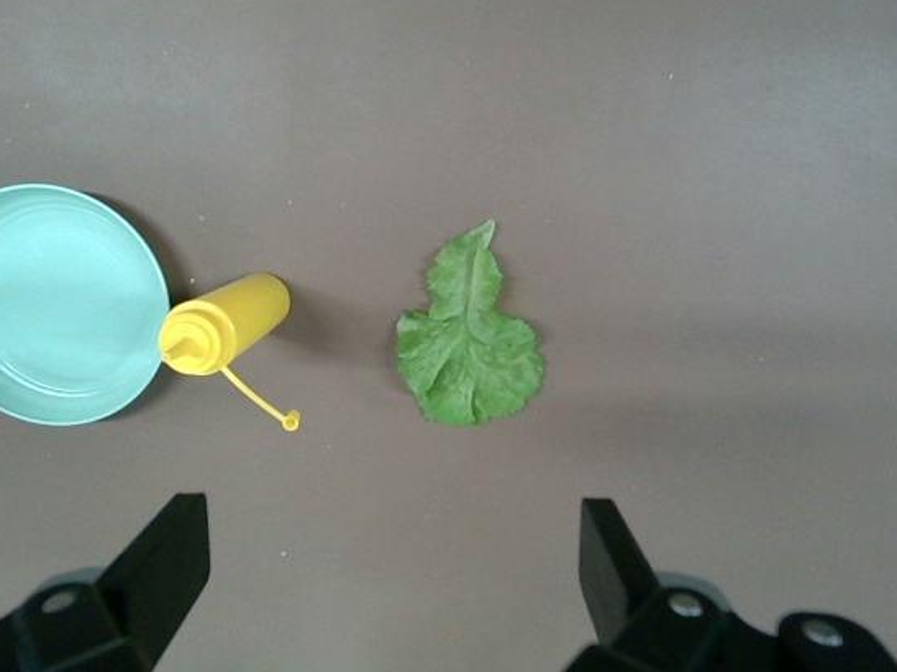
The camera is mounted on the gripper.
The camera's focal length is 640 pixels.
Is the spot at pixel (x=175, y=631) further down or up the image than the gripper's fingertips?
down

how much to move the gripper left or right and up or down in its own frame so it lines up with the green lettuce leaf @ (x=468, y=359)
right by 36 mm; down by 46 mm

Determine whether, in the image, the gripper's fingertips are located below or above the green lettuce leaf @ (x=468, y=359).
below

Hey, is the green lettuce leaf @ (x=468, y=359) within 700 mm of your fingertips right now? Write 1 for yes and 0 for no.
1

